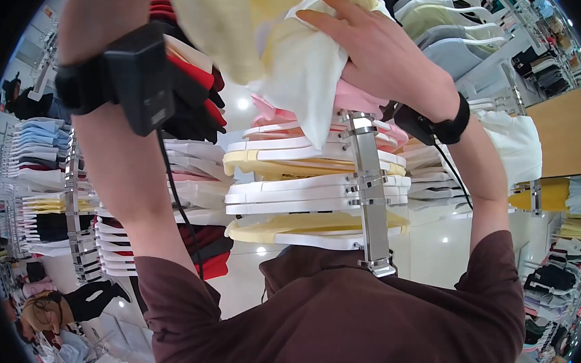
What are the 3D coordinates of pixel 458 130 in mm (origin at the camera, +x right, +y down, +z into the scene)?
(186, -60, 171)

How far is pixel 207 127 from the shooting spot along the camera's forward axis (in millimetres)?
790

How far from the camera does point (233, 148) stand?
455 millimetres

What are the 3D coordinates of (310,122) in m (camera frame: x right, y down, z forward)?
(0.025, -0.077, 0.263)

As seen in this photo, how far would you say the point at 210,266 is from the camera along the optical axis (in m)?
0.564

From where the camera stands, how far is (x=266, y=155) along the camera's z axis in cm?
40.2

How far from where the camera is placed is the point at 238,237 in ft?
1.392

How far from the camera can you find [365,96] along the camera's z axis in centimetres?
21.4

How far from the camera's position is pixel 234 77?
195mm

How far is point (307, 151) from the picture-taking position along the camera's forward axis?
35.5 cm

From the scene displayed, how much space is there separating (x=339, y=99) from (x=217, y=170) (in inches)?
18.53

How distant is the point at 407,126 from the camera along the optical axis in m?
0.238

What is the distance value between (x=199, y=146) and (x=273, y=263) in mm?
400

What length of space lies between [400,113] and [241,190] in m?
0.332

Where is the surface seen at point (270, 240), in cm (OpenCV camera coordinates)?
(-3.9, 11.2, 38.8)
